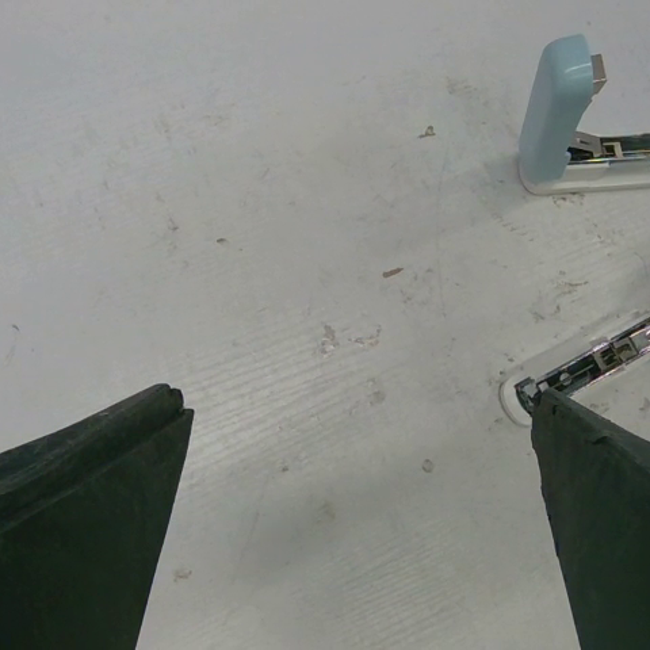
left or right the stapler at pixel x=616, y=159	Right.
camera depth of the stapler at pixel x=616, y=159	0.344 m.
